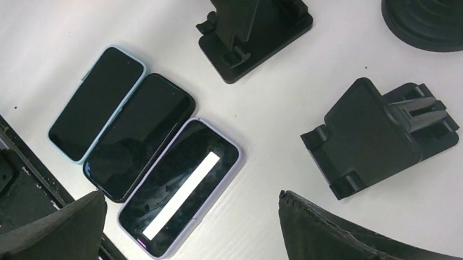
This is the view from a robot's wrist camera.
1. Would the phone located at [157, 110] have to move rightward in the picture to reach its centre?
Yes.
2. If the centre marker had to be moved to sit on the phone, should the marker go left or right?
Left.
